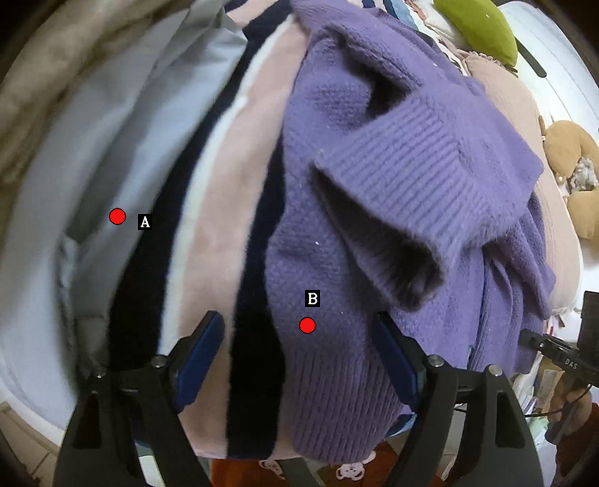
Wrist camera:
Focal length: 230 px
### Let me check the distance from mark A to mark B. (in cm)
About 10.1 cm

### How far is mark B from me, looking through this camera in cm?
About 10.4 cm

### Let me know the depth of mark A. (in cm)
About 7.6 cm

